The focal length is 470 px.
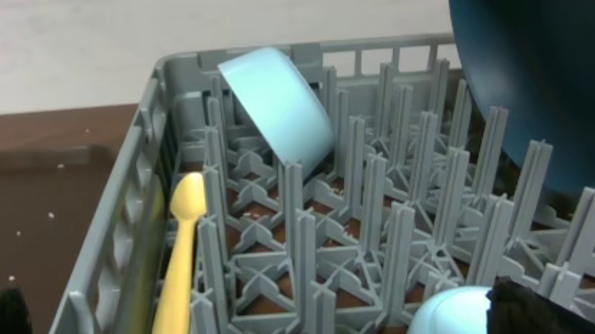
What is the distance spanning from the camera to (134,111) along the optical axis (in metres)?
0.578

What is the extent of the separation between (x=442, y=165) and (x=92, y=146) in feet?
1.148

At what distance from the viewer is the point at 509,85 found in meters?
0.382

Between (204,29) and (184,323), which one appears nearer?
(184,323)

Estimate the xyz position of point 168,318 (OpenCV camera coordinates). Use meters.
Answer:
(-0.078, 0.092, 0.277)

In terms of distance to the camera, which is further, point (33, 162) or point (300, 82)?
point (33, 162)

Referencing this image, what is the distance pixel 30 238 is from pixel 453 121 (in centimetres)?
37.4

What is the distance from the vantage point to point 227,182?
1.337 feet

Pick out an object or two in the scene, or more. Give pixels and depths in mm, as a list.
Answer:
- dark blue bowl [577, 29]: 330 mm

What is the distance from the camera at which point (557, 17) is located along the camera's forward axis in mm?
341

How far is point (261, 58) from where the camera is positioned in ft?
1.214

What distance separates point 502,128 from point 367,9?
283 millimetres

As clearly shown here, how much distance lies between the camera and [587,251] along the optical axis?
285 mm

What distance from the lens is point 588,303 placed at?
0.292 m

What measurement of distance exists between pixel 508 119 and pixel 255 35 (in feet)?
1.049

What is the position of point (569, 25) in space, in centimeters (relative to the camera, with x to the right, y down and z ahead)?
(18.4, -9.7, 33.4)

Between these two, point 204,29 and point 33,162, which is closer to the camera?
point 33,162

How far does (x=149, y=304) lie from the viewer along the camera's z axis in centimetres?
28.9
